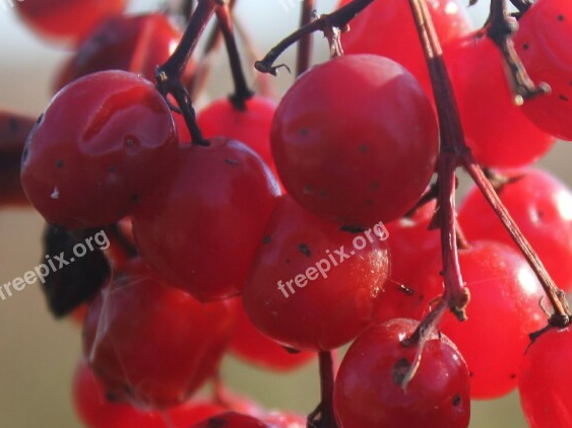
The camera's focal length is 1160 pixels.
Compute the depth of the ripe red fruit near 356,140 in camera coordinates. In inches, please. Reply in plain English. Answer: Roughly 2.2 inches from the viewpoint.
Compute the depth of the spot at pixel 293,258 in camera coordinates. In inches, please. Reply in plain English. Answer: Roughly 2.4 inches from the viewpoint.
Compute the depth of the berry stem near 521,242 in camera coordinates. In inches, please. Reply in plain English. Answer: Roughly 2.5 inches from the viewpoint.
